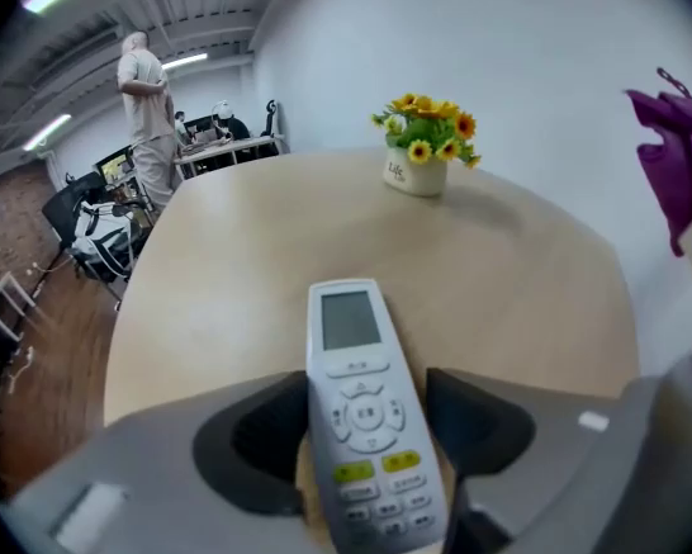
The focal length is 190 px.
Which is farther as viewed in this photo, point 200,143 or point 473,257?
point 200,143

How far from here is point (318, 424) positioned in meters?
0.07

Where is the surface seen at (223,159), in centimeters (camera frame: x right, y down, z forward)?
(-140.8, -134.9, 179.1)

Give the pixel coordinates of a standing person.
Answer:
(146, 80)

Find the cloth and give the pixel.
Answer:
(681, 164)

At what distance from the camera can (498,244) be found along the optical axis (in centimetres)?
18.9

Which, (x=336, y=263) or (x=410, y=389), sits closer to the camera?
(x=410, y=389)

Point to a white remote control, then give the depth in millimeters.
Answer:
[363,410], 70 millimeters

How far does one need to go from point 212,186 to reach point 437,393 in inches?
23.17

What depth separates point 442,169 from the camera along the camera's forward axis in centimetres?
29.3

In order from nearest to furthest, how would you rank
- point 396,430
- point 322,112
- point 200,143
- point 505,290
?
point 396,430
point 505,290
point 322,112
point 200,143

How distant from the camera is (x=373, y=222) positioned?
0.734 ft

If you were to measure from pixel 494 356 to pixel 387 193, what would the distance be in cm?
27.7

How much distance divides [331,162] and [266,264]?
17.62 inches

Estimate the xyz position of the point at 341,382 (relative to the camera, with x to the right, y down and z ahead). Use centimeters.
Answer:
(-0.2, 4.7, 7.9)

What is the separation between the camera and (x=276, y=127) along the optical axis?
7.648 ft

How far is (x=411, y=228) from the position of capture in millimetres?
212

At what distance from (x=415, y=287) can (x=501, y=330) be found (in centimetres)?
7.3

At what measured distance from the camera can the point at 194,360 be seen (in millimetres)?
104

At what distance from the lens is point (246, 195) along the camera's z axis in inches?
12.76
